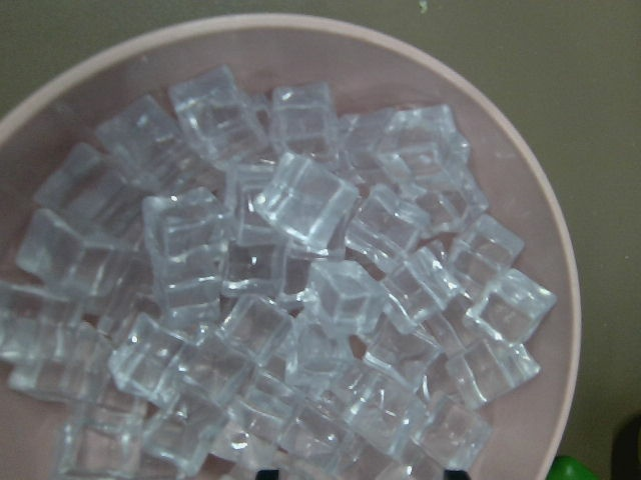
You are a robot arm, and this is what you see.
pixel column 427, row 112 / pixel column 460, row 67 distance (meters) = 0.11
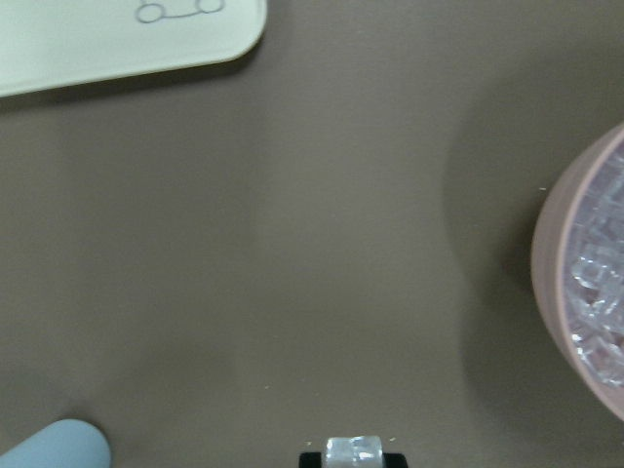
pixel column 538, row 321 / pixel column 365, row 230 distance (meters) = 0.15
